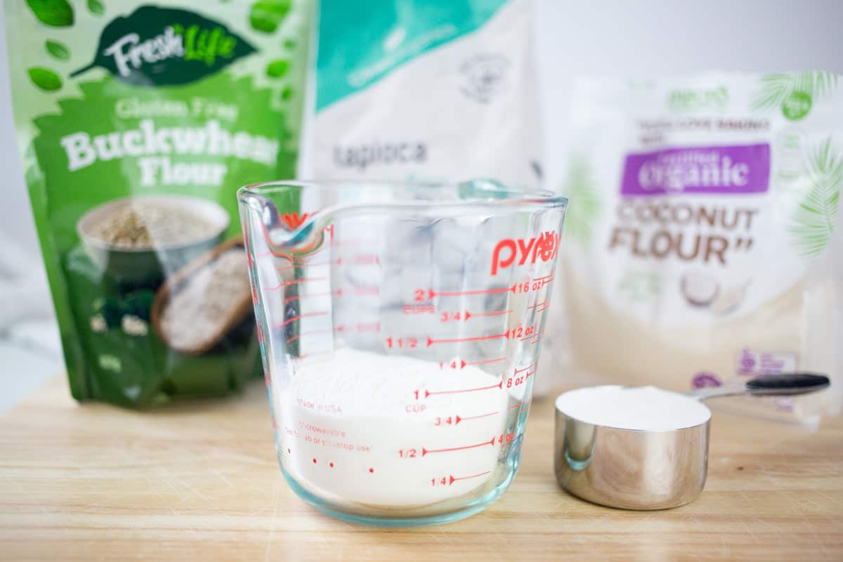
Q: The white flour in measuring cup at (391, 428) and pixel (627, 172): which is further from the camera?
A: pixel (627, 172)
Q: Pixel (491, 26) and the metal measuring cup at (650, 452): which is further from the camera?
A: pixel (491, 26)
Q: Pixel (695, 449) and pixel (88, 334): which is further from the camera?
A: pixel (88, 334)
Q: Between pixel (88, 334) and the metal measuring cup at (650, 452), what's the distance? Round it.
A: 27 cm
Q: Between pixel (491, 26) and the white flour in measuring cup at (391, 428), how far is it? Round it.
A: 26 cm
